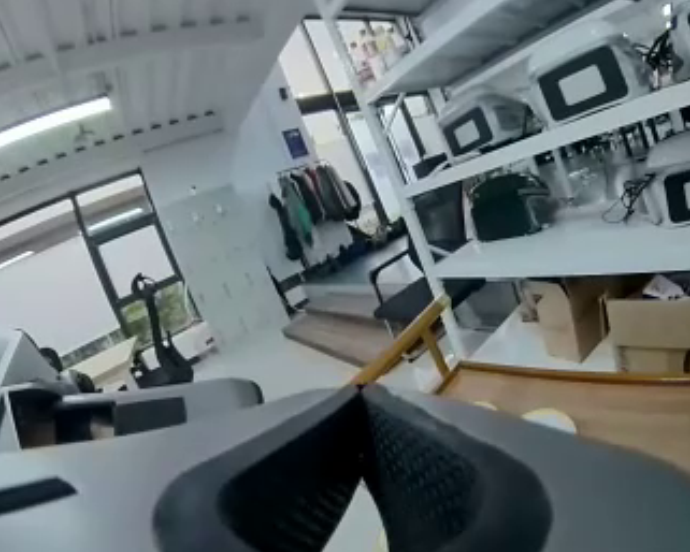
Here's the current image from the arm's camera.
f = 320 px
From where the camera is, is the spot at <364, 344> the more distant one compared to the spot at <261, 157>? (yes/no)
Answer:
no
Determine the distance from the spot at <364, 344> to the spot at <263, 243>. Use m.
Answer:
approx 2.4 metres
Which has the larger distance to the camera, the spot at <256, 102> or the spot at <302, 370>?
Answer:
Farther: the spot at <256, 102>
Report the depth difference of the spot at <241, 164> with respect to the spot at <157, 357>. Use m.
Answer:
2.1 metres more distance.
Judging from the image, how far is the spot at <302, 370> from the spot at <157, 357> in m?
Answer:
They're about 1.1 metres apart.
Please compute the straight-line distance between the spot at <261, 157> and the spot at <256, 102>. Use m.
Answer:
Just about 0.9 metres.
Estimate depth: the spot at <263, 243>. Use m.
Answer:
4.2 metres.
